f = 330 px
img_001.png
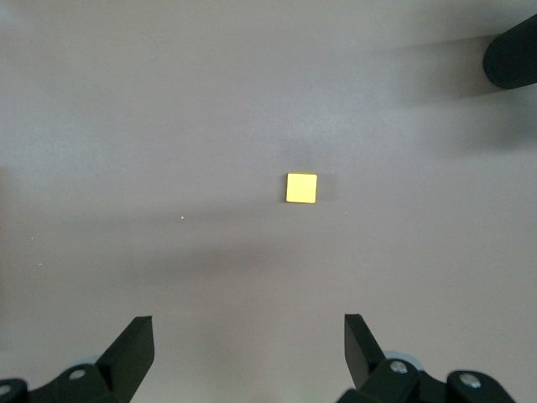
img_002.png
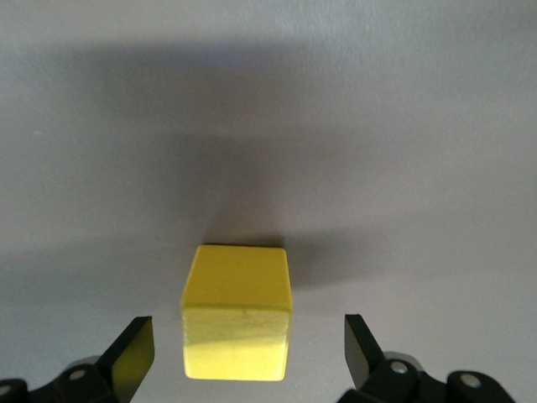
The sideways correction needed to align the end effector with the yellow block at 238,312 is 4 millimetres left.
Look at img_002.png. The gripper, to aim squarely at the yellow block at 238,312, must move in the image up.
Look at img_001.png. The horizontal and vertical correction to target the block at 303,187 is 71 millimetres right and 40 millimetres up.
